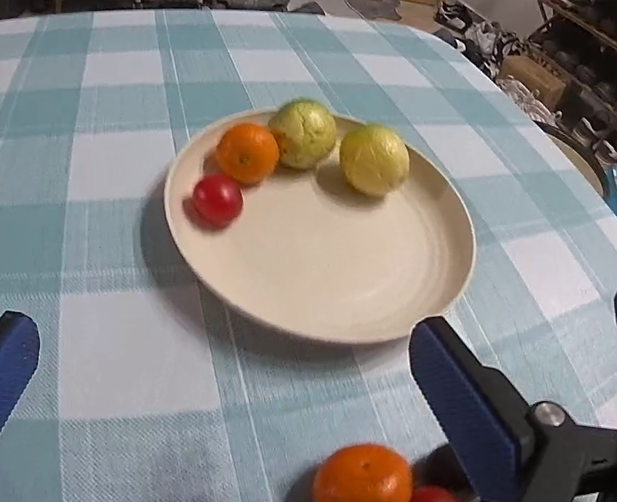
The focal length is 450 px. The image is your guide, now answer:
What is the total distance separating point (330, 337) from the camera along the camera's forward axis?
0.742ft

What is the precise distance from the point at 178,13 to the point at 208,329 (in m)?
0.46

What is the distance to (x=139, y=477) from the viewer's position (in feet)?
0.60

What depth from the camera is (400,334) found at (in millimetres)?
239

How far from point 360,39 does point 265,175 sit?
1.185 ft

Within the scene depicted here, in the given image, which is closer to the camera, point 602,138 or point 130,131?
point 130,131

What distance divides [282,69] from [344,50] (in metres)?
0.12

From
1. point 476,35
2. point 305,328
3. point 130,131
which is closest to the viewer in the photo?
point 305,328

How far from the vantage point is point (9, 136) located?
297 mm

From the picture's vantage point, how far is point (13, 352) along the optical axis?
8.4 cm

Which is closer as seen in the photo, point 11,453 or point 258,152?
point 11,453

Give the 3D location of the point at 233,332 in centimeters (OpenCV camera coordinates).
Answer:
(-4.1, 4.7, 24.8)

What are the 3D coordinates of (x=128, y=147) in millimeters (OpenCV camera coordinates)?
(-140, -80, 322)

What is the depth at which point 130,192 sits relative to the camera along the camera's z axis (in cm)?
29.4

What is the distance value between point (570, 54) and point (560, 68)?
10.8 centimetres

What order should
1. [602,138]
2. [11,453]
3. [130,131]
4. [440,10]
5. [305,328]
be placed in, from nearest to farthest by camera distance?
1. [11,453]
2. [305,328]
3. [130,131]
4. [602,138]
5. [440,10]

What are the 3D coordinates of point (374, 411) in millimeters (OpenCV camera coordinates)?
(39, 90, 237)

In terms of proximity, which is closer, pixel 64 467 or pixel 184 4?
pixel 64 467

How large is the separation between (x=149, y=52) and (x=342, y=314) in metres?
0.35

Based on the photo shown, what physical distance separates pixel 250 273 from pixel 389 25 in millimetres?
539

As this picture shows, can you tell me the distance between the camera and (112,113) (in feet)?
1.13

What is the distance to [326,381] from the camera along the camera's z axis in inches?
9.55

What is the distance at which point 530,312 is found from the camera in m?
0.31
